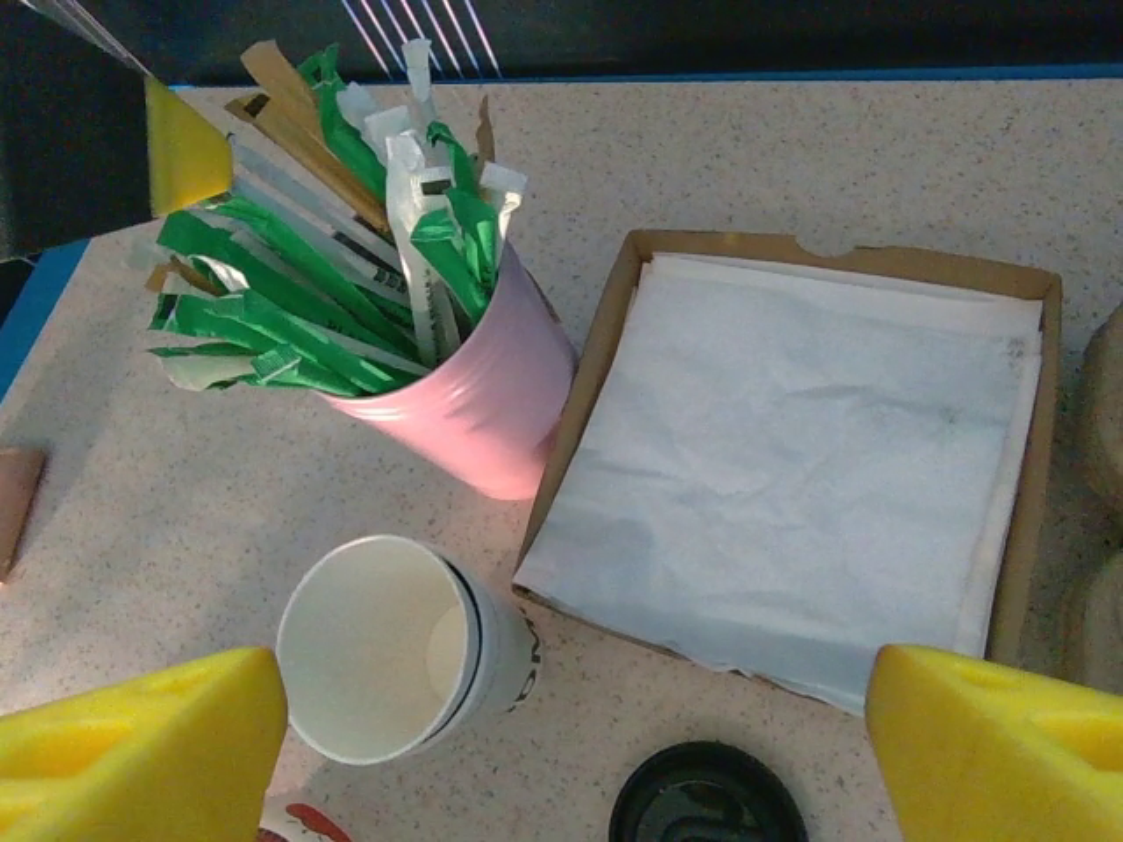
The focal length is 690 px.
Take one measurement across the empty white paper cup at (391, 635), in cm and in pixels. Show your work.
True span ~ 8.8 cm
Edge pixels: (347, 544), (442, 739)
Span in the image = sqrt((442 - 347)**2 + (739 - 544)**2) = 217 px
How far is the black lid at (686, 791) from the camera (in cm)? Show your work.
True span ~ 7.5 cm
Edge pixels: (620, 791), (786, 791)
Span in the image = 786 - 620 = 166 px
Depth = focal length * true span / span in the image = 690 * 7.5 / 166 = 31.2 cm
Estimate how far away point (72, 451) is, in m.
0.551
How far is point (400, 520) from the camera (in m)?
0.435
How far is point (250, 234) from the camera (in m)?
0.245
